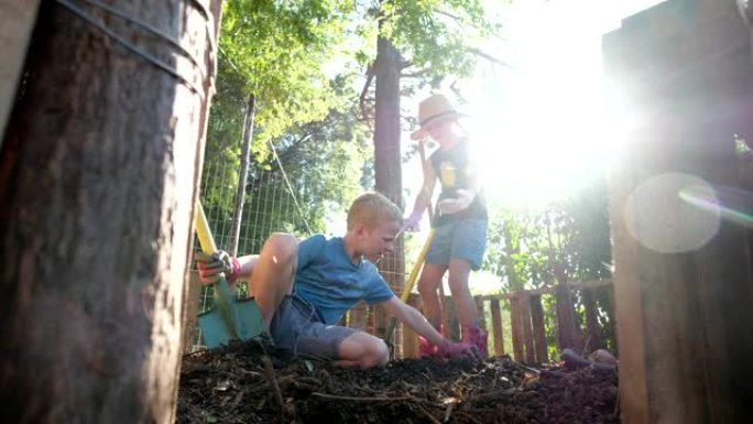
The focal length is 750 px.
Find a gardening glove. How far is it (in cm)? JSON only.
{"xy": [217, 267], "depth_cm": 283.5}
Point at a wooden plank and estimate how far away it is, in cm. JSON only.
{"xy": [554, 289], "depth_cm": 386.5}
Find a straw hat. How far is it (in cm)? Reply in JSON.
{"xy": [433, 113], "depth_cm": 391.4}
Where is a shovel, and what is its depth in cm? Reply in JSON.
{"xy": [225, 302], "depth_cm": 286.5}
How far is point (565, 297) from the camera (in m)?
3.86
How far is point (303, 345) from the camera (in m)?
2.83
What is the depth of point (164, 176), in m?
1.63
